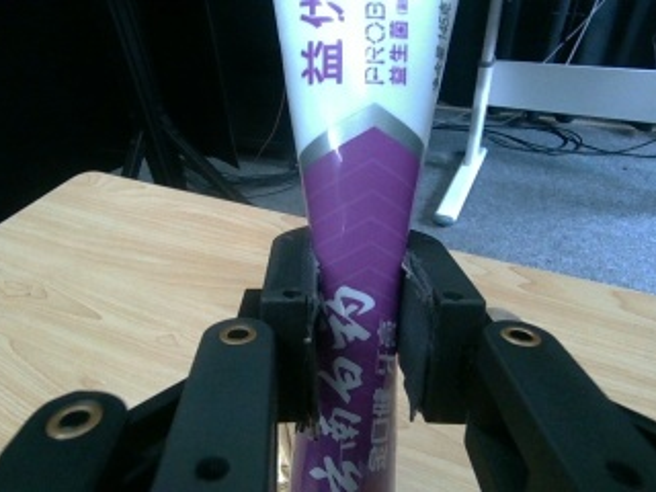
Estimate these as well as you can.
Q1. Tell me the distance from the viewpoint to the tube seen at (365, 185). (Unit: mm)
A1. 83

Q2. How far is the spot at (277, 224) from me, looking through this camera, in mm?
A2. 477

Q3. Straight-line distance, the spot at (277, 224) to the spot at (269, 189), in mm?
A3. 1206

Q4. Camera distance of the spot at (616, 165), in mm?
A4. 1644

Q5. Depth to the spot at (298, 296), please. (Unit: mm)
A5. 76

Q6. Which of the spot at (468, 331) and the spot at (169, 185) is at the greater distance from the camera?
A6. spot at (169, 185)

